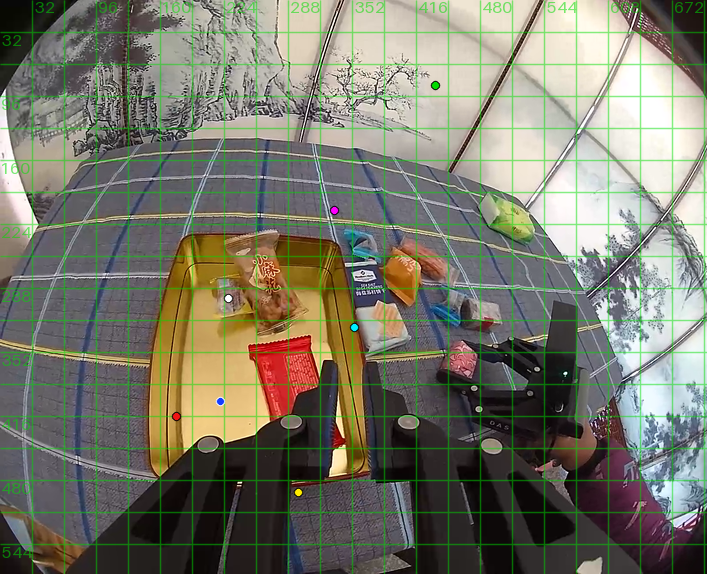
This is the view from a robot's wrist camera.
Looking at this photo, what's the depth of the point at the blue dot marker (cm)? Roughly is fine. 21 cm
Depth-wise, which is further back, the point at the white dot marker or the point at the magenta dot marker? the point at the magenta dot marker
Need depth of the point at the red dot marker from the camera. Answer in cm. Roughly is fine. 19 cm
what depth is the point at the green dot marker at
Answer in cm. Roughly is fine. 54 cm
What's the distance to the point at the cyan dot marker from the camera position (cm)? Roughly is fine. 24 cm
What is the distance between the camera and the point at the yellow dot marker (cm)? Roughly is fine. 19 cm
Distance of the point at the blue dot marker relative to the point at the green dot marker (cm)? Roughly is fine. 82 cm
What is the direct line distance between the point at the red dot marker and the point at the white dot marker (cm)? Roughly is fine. 12 cm
